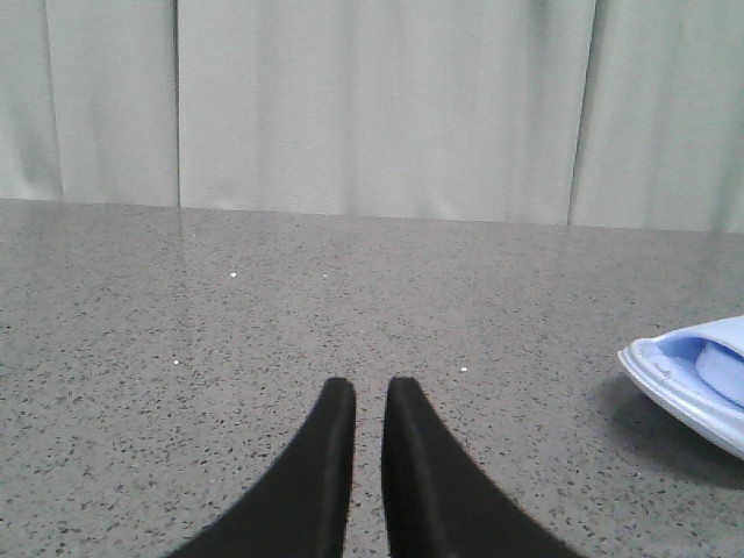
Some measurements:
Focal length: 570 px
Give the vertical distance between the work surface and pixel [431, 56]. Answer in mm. 170
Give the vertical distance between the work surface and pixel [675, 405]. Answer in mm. 35
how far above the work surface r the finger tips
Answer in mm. 103
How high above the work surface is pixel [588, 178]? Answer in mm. 52
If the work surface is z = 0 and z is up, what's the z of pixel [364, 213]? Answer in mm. 0
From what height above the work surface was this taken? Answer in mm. 173
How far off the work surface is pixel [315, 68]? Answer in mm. 152
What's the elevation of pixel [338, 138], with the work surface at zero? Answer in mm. 82
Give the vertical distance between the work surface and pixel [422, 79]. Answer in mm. 146
